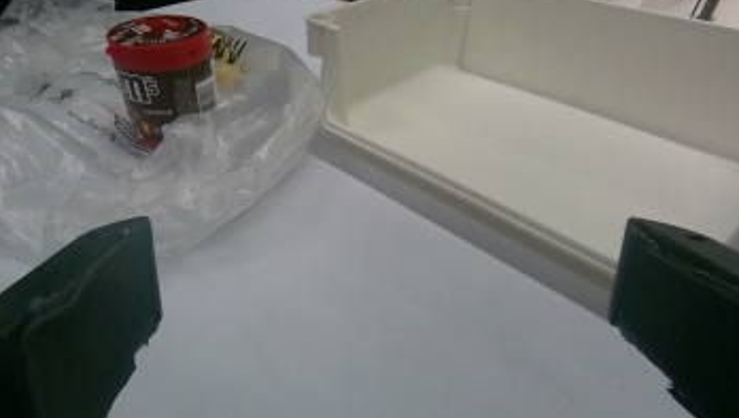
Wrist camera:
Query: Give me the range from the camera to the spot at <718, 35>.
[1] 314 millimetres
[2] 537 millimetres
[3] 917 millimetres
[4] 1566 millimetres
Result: [1] 314 millimetres
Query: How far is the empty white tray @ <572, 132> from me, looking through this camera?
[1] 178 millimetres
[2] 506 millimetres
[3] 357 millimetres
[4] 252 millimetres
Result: [3] 357 millimetres
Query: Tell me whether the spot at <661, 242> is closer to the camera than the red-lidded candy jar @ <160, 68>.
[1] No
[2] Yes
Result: [2] Yes
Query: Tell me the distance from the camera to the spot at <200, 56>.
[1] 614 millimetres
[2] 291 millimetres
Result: [2] 291 millimetres
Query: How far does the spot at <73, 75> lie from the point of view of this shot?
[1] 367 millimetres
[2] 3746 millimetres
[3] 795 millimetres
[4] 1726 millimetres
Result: [1] 367 millimetres
